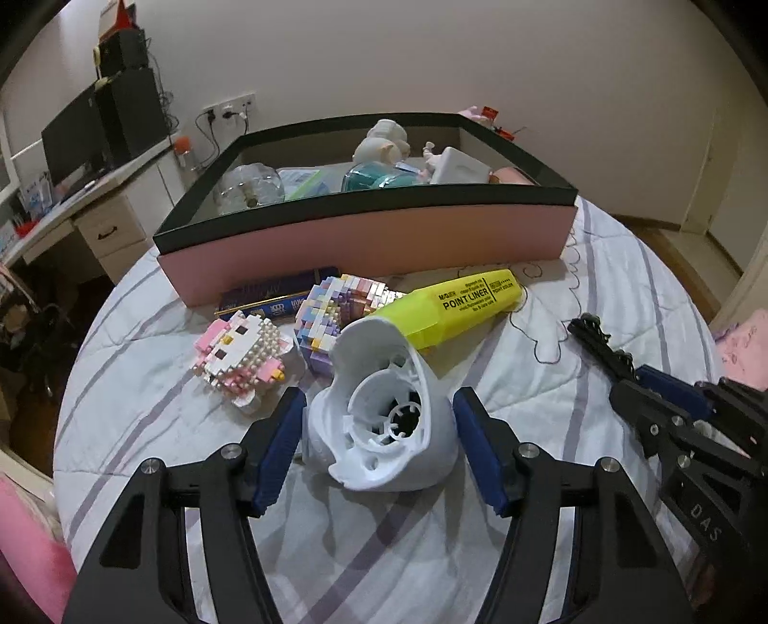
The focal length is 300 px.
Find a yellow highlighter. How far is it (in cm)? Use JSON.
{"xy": [430, 315], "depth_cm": 12.2}
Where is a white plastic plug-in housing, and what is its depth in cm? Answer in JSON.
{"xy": [379, 430], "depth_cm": 9.6}
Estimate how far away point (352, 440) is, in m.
0.090
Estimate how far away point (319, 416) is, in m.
0.095
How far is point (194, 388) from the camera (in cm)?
13.3
